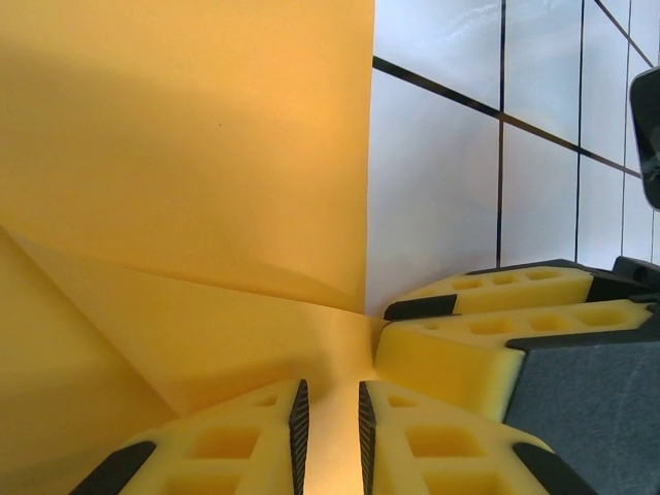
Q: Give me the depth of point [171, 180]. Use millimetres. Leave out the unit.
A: 89
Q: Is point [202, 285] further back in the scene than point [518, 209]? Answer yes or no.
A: no
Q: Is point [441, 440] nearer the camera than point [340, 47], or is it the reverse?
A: point [441, 440]
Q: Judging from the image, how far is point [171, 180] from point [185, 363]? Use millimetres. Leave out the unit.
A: 41
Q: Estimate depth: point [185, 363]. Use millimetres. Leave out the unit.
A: 92
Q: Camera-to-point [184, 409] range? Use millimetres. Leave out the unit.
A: 92
